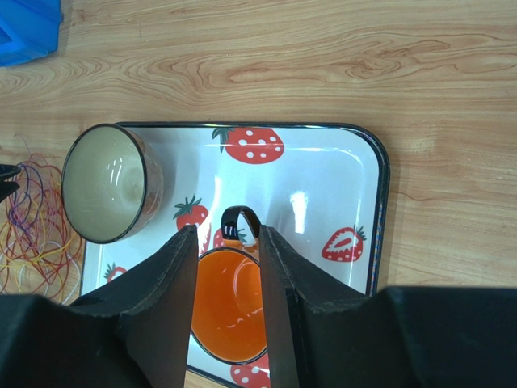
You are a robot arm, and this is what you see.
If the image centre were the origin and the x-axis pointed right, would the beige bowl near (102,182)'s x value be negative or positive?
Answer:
negative
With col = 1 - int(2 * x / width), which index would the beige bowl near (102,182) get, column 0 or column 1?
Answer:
column 1
